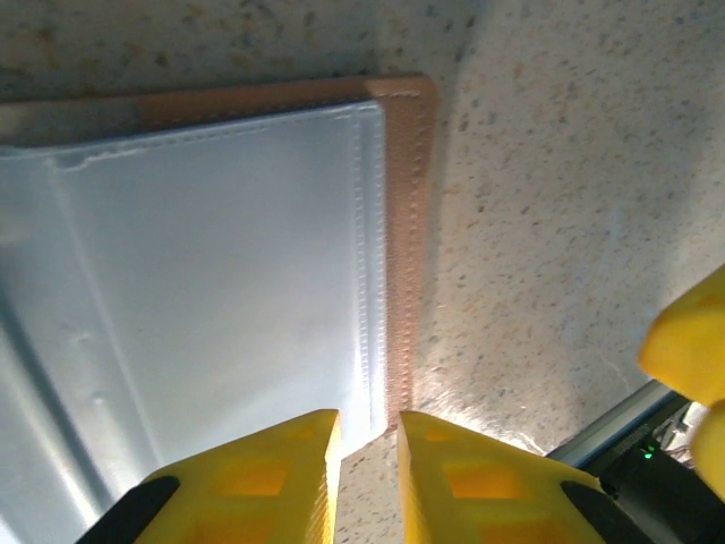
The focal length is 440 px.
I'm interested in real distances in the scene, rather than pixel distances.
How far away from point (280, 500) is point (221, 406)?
1.68 inches

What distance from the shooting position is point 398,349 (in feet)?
0.44

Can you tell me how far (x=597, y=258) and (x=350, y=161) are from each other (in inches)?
5.58

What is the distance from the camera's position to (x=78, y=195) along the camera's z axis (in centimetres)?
6.4

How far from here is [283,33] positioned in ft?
0.26

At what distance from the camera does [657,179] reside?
0.610ft

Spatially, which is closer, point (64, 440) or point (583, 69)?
point (64, 440)

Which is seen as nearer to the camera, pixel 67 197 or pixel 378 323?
pixel 67 197

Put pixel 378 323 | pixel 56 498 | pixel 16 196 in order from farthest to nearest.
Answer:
pixel 378 323 > pixel 56 498 > pixel 16 196

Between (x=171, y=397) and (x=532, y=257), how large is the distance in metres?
0.12

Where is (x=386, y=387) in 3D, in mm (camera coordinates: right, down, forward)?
(7, 35, 135)

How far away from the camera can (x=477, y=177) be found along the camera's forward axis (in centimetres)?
12.2

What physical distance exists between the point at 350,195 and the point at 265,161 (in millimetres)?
20

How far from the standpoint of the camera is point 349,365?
0.12m

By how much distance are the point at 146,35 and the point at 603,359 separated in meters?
0.26

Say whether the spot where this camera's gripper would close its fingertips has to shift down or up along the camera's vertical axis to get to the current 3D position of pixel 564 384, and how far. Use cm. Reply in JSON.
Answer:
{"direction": "down", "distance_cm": 2.4}

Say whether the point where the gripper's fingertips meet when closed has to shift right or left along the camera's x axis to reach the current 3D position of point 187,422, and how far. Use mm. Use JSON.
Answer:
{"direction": "left", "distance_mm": 38}

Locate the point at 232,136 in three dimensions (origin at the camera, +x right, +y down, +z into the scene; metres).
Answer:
(-0.022, -0.022, 0.073)

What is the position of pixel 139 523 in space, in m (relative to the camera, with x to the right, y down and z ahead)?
(-0.027, 0.031, 0.054)

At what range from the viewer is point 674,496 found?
0.31 meters

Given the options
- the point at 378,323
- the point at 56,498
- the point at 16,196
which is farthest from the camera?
the point at 378,323

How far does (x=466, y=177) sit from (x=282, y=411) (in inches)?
3.06

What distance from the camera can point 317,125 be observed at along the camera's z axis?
8.2cm

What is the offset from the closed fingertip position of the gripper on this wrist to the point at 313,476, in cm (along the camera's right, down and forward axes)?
(-0.8, -0.4, -2.9)

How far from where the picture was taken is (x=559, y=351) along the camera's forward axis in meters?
0.20

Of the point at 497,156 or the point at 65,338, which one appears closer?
the point at 65,338

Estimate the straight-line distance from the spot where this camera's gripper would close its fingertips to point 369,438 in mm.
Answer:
49
